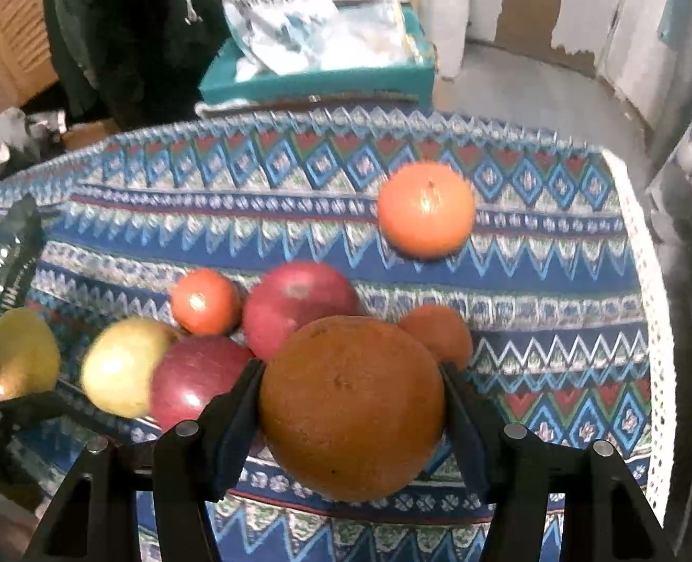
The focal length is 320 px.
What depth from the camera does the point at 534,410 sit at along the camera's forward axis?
17.1 centimetres

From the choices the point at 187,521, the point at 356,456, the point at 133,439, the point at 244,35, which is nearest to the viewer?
the point at 187,521

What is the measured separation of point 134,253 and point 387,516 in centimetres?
29.0

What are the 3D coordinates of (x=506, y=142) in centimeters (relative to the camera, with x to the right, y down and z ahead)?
(14.5, -12.7, 24.9)

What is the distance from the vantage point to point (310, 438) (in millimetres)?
82

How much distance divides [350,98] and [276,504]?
1.558 feet

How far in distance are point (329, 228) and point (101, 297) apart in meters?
0.216

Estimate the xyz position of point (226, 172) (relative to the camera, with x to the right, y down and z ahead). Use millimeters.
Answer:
(-112, -101, 275)

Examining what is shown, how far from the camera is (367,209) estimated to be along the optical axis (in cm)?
25.2

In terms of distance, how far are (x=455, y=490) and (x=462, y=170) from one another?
0.796 feet

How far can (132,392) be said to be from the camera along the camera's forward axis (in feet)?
0.479

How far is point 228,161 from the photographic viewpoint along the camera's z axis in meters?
0.276

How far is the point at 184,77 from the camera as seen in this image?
0.542 meters

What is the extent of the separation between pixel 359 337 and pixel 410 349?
0.054 ft

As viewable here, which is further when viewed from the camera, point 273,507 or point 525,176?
point 525,176

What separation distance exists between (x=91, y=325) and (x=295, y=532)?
23.6 centimetres

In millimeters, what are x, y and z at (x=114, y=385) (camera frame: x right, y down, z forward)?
(-133, 59, 143)

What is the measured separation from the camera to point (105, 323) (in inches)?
8.73

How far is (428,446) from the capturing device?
87mm

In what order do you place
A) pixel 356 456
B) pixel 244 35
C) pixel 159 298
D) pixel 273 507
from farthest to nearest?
pixel 244 35, pixel 159 298, pixel 273 507, pixel 356 456

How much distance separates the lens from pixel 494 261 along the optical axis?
223mm

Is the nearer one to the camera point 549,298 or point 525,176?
point 549,298

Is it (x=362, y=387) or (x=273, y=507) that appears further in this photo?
(x=273, y=507)
